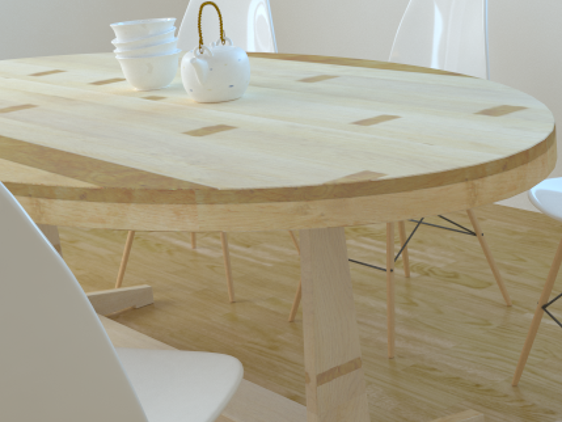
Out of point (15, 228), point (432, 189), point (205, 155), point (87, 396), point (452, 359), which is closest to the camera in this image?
point (15, 228)

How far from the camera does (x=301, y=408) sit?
2.47 meters

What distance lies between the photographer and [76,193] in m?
1.84

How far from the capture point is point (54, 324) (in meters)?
1.36

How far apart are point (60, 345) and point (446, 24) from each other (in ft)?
6.65

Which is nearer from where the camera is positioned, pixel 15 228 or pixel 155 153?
pixel 15 228

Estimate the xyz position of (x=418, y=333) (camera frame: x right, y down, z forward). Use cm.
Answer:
(36, 32, 304)

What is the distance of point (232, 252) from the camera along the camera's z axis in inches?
153

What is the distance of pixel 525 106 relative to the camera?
6.90 ft

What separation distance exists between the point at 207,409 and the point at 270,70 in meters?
1.36

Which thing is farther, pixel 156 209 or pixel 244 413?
pixel 244 413

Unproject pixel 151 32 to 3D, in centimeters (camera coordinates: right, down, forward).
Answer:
(-29, -41, 264)

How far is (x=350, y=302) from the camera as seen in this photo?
87.6 inches

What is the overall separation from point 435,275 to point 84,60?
1198mm

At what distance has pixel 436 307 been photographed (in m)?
3.21

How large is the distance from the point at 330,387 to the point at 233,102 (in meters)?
0.62

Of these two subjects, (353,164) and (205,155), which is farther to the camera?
(205,155)

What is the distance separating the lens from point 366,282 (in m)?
3.47

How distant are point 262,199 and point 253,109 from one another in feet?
2.12

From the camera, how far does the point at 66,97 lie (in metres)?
2.71

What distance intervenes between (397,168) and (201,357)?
409 mm

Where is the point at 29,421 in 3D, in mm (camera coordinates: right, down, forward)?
(-295, 245, 1438)

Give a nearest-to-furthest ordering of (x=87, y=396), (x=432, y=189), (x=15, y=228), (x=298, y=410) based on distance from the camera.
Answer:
(x=15, y=228) → (x=87, y=396) → (x=432, y=189) → (x=298, y=410)
